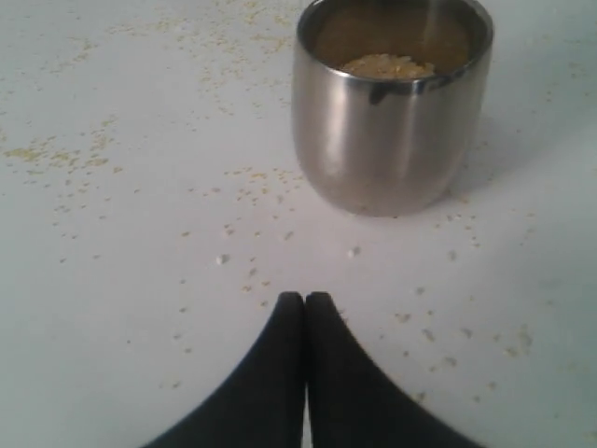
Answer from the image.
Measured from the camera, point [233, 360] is 6.5 inches away.
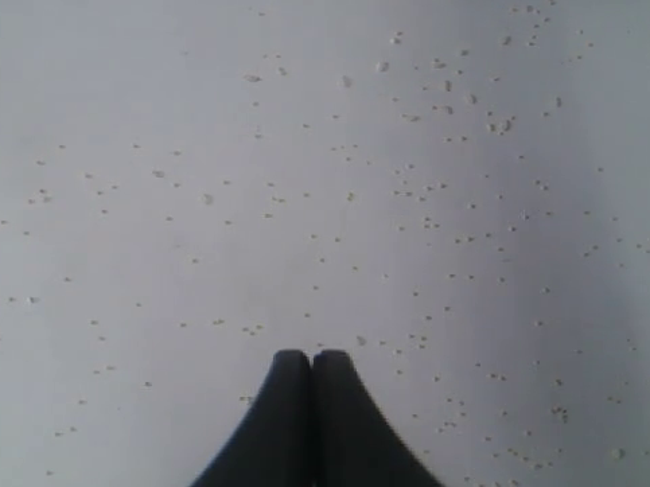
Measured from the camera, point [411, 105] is 12.0 inches away.
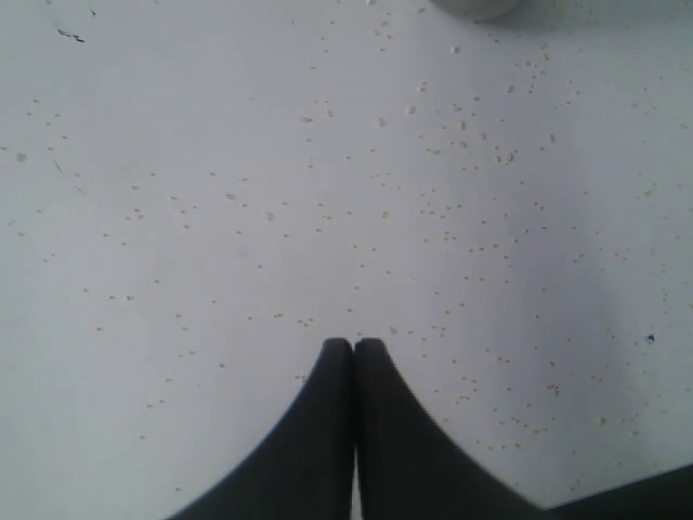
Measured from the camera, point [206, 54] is 11.5 inches away.
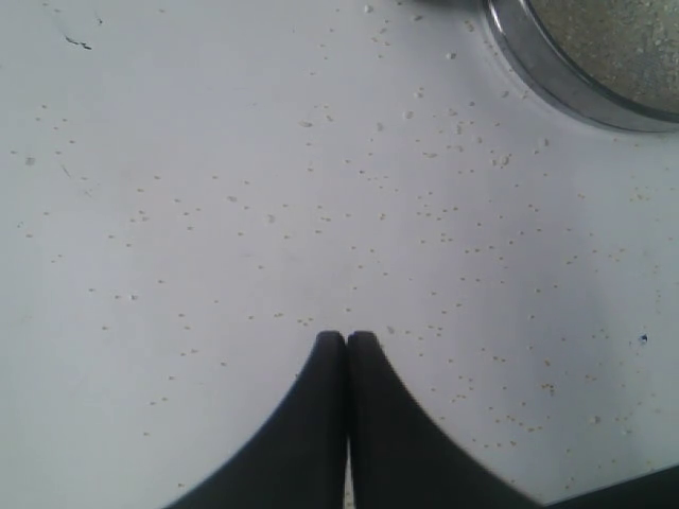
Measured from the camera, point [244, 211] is 11.4 inches away.
